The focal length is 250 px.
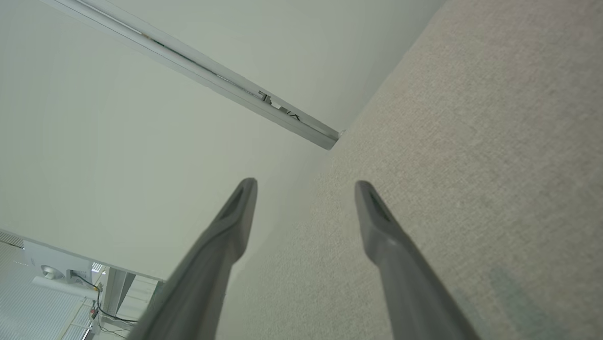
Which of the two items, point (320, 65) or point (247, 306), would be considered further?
point (320, 65)

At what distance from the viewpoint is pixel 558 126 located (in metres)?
0.13

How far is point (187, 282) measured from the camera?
63 millimetres

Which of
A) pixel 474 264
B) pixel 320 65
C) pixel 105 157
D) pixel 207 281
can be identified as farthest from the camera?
pixel 105 157

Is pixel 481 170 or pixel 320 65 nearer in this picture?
pixel 481 170

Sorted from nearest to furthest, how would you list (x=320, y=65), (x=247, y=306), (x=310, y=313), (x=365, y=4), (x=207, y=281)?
(x=207, y=281)
(x=310, y=313)
(x=247, y=306)
(x=365, y=4)
(x=320, y=65)

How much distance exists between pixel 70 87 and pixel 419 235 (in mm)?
912

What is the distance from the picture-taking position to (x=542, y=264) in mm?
116

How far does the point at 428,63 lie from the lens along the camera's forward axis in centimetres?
27.9

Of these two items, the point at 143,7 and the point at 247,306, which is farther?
the point at 143,7

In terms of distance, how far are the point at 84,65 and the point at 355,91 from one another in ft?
2.35

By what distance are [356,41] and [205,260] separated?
2.144 ft

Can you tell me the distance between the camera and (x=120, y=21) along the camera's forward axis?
1.940 feet

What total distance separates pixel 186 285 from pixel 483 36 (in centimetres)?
29.1

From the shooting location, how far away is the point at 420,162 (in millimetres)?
217

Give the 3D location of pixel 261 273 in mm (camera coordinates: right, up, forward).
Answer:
(-72, -187, 449)

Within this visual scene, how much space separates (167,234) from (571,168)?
1111 millimetres

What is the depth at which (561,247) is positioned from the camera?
11.2 centimetres

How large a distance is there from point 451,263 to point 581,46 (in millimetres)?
156

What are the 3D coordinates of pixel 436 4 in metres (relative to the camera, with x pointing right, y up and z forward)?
(0.309, 0.379, 0.554)

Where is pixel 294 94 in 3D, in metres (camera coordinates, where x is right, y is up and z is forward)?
(-0.021, 0.205, 0.682)

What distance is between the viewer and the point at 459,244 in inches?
6.17

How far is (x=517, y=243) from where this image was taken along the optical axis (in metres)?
0.13
